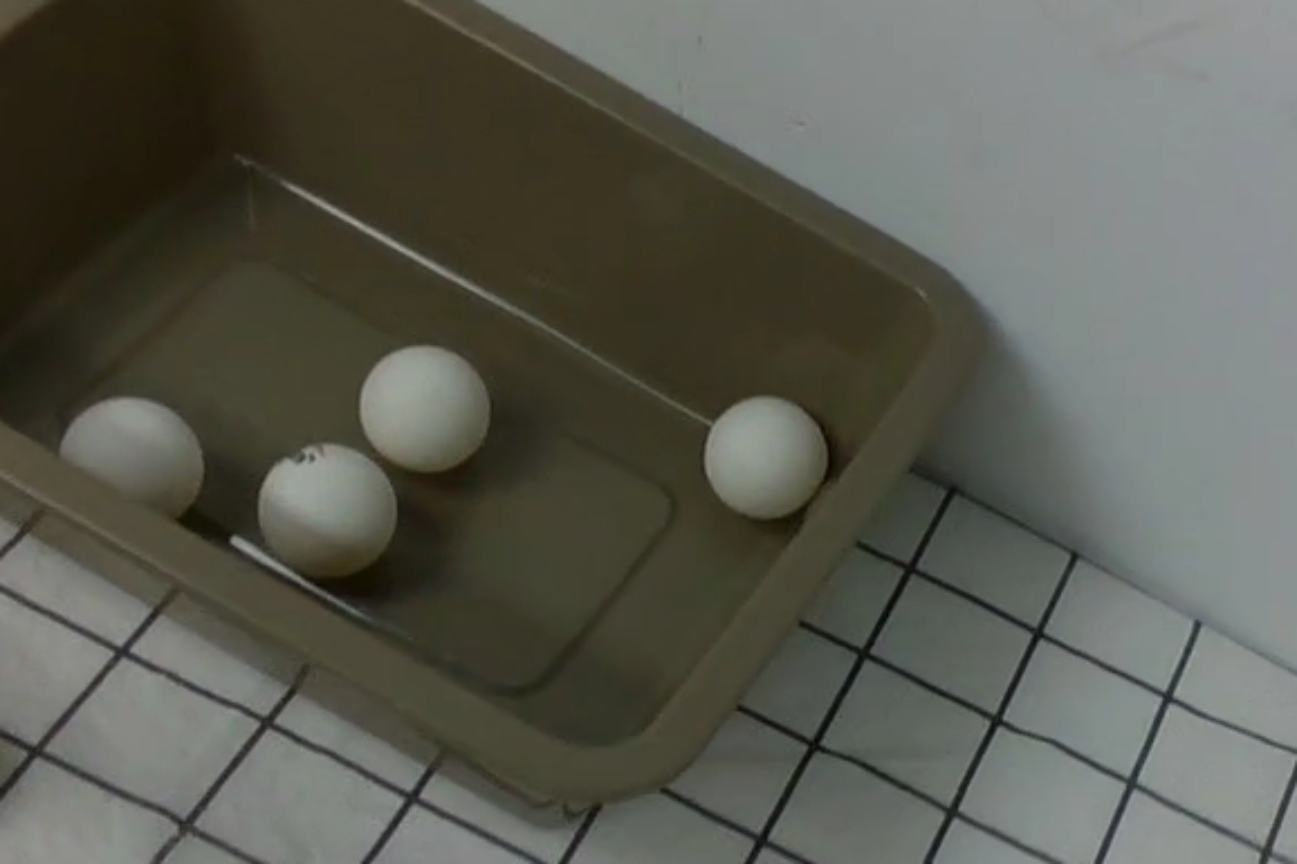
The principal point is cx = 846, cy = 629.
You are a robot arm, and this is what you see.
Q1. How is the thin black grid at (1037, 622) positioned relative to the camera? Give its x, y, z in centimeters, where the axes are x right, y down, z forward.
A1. (6.4, -0.2, 68.0)

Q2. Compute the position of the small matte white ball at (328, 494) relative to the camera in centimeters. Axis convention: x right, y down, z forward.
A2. (-15.2, -3.9, 59.9)

